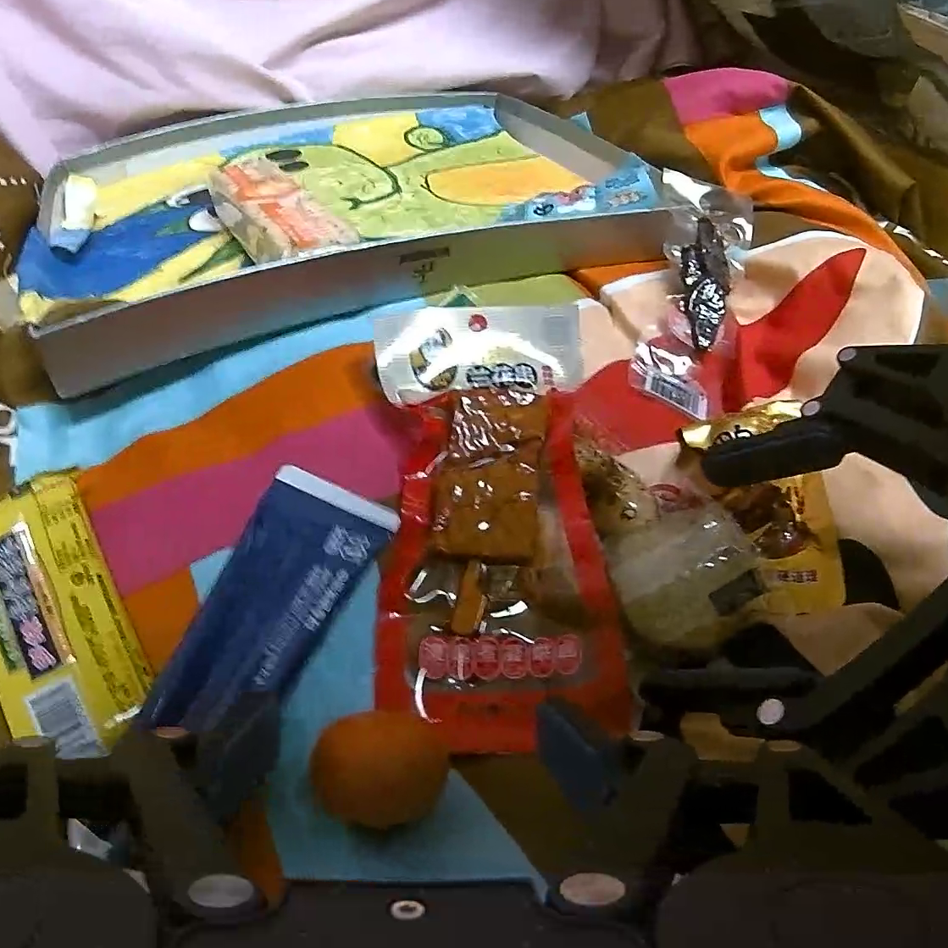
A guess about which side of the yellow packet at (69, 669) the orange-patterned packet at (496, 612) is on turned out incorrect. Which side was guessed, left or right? left
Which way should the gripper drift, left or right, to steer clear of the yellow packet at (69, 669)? right
